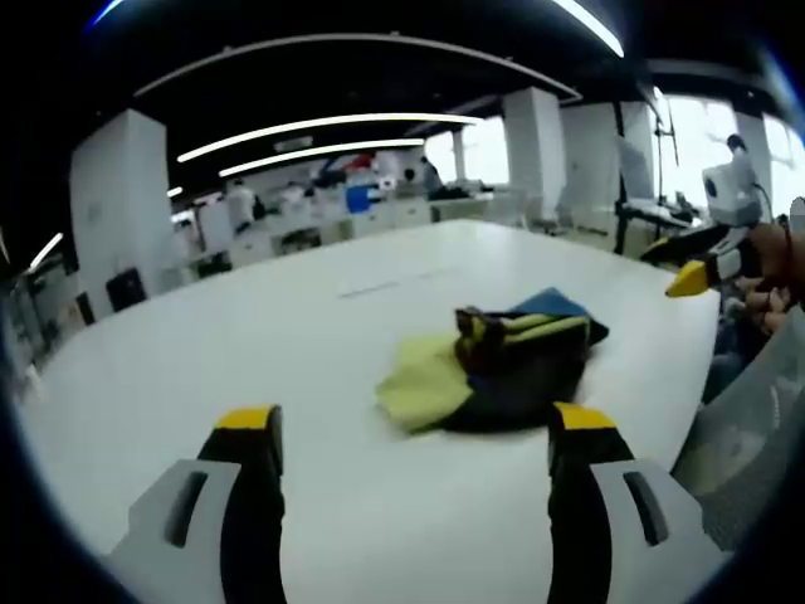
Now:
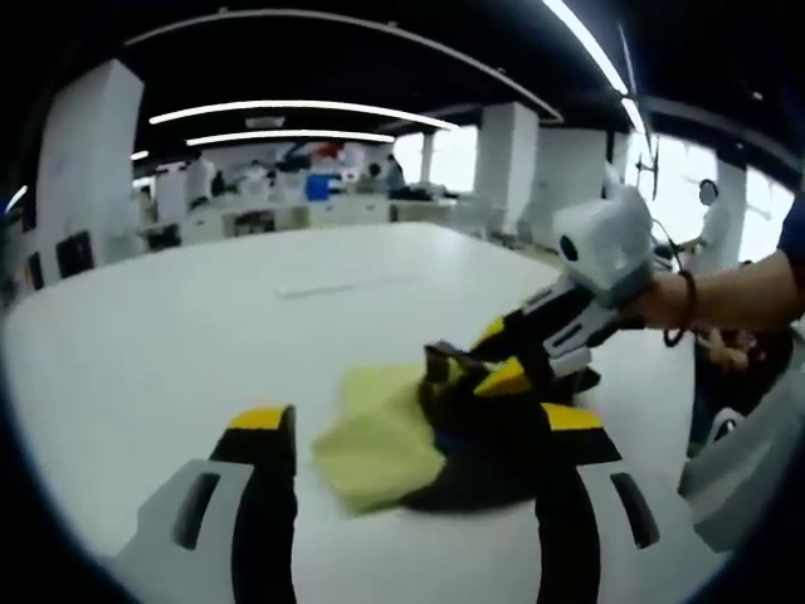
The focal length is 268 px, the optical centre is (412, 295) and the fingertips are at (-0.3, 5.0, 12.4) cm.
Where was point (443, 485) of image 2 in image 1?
[475, 409]
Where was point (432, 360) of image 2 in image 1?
[461, 321]
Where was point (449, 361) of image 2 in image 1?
[473, 320]
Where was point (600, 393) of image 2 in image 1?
[613, 344]
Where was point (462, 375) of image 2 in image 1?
[484, 329]
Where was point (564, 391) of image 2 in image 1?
[576, 340]
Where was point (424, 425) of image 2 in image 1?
[459, 369]
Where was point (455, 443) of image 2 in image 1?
[484, 379]
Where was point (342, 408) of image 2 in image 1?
[395, 363]
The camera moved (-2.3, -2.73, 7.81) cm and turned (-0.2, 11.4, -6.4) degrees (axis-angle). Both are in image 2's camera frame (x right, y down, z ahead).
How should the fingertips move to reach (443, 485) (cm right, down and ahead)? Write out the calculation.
Same point in image 1: (475, 409)
Lens distortion: too large to triangulate
Depth by eye ≈ 15.6 cm
Right of the camera ≈ 2.2 cm
Down from the camera ≈ 13.6 cm
From the fingertips = (right, down, depth) - fingertips = (2.2, 13.6, 15.6) - (-0.3, 5.0, 12.4) = (2.5, 8.6, 3.2) cm
If I closed now, would that point be between the fingertips? no
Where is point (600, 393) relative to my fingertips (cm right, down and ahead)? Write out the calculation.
Same point in image 1: (613, 344)
Lens distortion: significant, but it mostly cancels in the depth
With the camera's turn undone = (613, 344) rotated by (0.2, -11.4, 6.4) degrees = (534, 354)
Shift in x = 534 - 600 = -66 px
Pixels from centre = 534 - 412 = 122 px
Depth = (focal length × move right - pixels from centre × move ahead) / shift = (268 × (-2.3) - 122 × 7.81) / (-66) = (-616.4 - 952.82) / (-66) = -1569.22 / (-66) = 23.8 cm
Right of the camera ≈ 21.7 cm
Down from the camera ≈ 11.3 cm
From the fingertips = (right, down, depth) - fingertips = (21.7, 11.3, 23.8) - (-0.3, 5.0, 12.4) = (22.0, 6.3, 11.4) cm
If I closed now, would that point be between the fingertips? no
